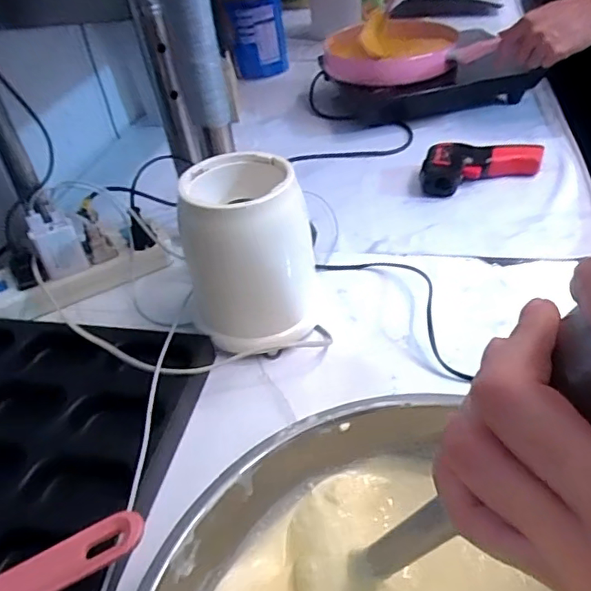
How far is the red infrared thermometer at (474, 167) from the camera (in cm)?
75.7
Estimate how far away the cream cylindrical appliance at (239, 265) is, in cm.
52.6
